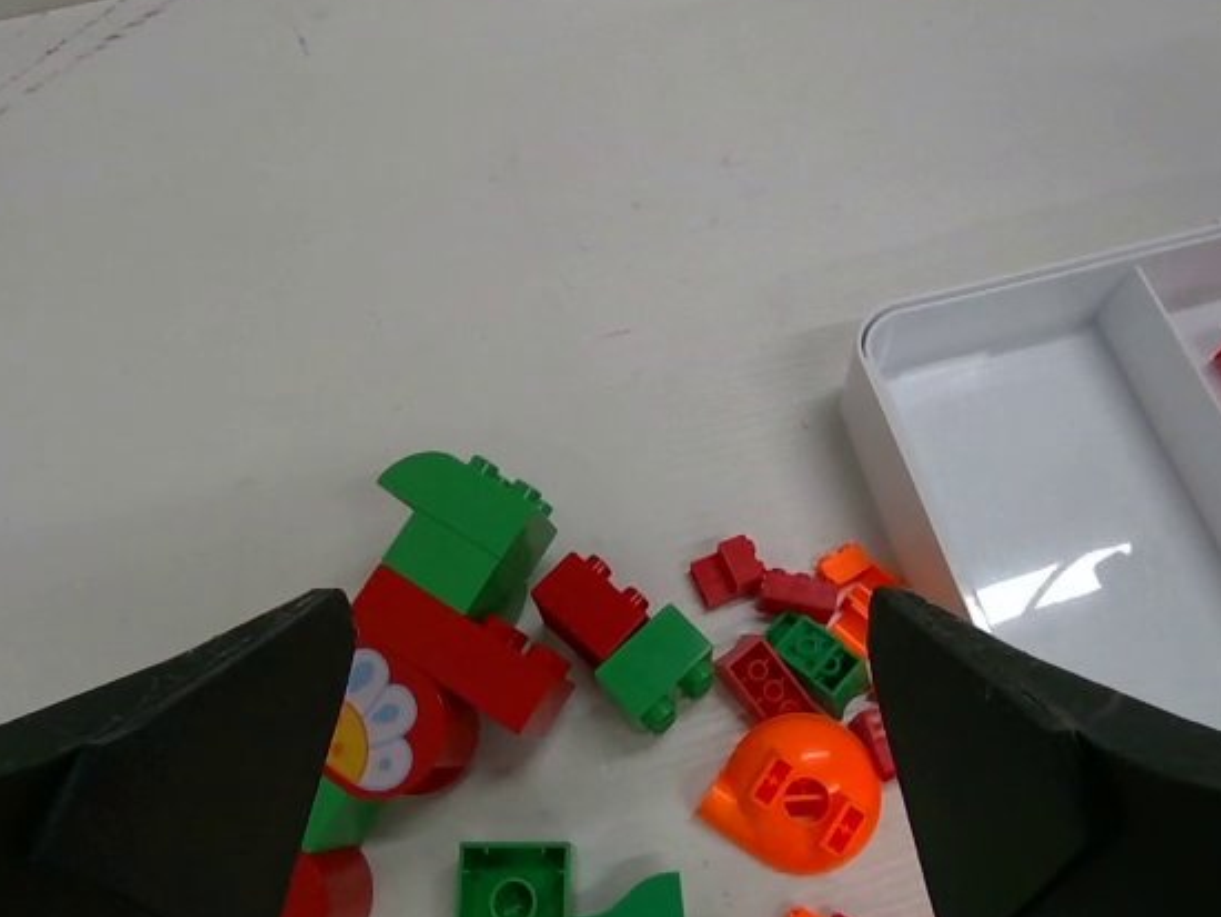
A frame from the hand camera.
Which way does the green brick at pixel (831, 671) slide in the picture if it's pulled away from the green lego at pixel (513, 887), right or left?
right

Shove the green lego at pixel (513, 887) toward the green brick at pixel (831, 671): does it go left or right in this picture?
right

